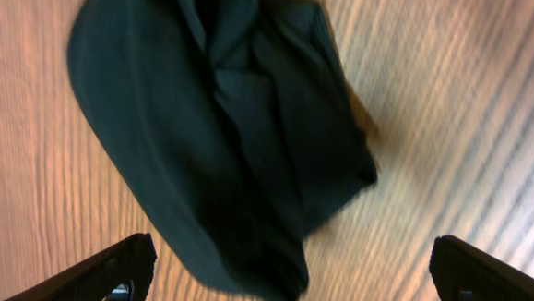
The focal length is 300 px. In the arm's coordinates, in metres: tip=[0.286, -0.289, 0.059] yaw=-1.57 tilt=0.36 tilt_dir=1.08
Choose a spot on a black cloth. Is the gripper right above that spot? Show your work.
Black cloth: at (207, 78)
Spot straight below the gripper: (331, 180)
Gap right in the image ≈ -0.064 m
Gap up in the image ≈ 0.049 m
Image right, in the arm's axes = (cos(yaw), sin(yaw)) = (cos(-1.57), sin(-1.57)) = (0.001, -1.000)
Image up, in the arm's axes = (-sin(yaw), cos(yaw)) = (1.000, 0.001)
Move = gap right * image right + gap up * image up = -0.064 * (0.001, -1.000) + 0.049 * (1.000, 0.001) = (0.049, 0.064) m
Goal = tip + move = (0.286, -0.289) + (0.049, 0.064) = (0.335, -0.225) m
Length of the move = sqrt(0.049^2 + 0.064^2) = 0.081 m
Lined up (within 0.02 m)? 0.081 >= 0.02, so no
